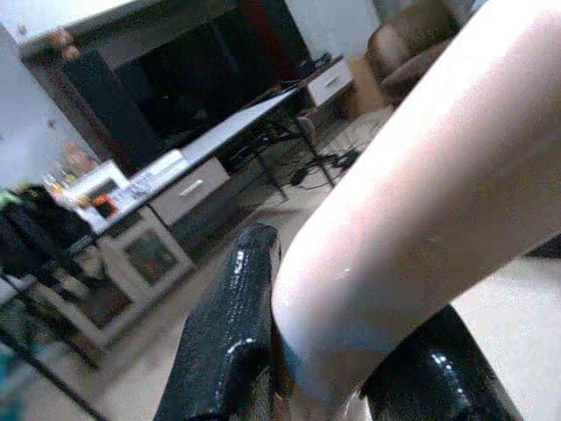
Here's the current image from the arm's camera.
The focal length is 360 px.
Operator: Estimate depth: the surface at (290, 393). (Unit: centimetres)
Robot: Approximately 6.3 centimetres
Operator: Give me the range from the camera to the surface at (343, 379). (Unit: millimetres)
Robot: Approximately 64 millimetres
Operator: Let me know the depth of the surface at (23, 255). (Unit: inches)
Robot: Approximately 41.1 inches
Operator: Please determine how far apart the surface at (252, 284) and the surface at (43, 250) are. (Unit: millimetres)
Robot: Approximately 1239 millimetres
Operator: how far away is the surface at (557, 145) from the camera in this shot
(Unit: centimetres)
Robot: Approximately 5.6 centimetres
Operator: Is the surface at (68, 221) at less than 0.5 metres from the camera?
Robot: No
